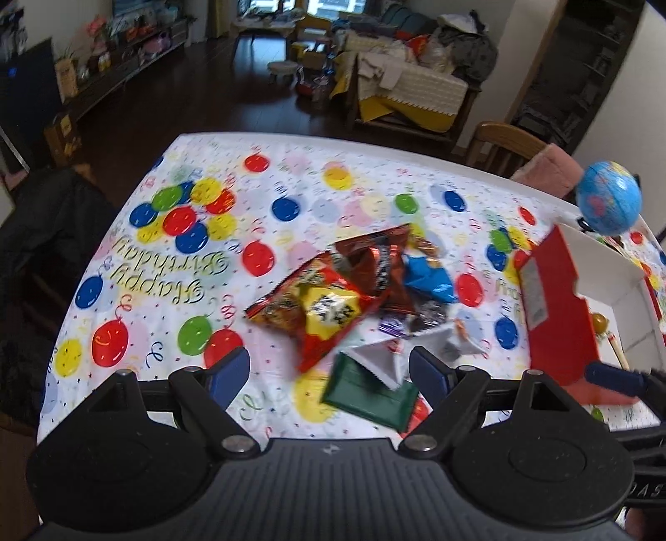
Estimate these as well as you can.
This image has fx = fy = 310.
What's the difference between how far point [496, 155] is and how far the green packet at pixel [366, 395] is from the camera? In millimeters, please. Return JSON.
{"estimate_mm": 540}
Range to point [149, 81]? In millimeters, please. Return JSON.
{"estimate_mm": 2120}
What's the camera depth reading for point [225, 328]? In millimeters, please. Return JSON.
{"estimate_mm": 284}
Which is nearer to us in this shot, point [217, 331] or point [132, 90]? Return JSON.
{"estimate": "point [217, 331]"}
Can you see whether point [417, 135] or point [384, 260] is farther from the camera? Return JSON.
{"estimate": "point [417, 135]"}
